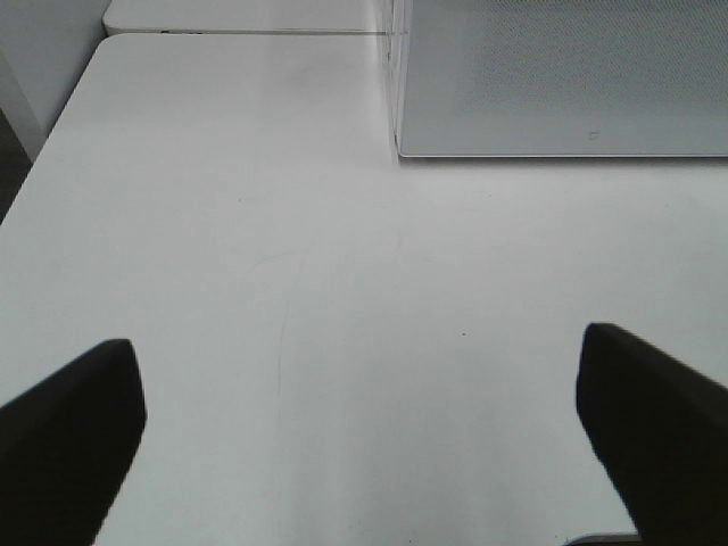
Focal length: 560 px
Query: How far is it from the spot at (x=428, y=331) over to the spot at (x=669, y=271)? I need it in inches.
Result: 8
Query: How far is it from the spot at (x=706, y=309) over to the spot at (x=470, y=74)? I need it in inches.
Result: 10
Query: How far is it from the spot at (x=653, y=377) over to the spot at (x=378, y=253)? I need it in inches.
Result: 15
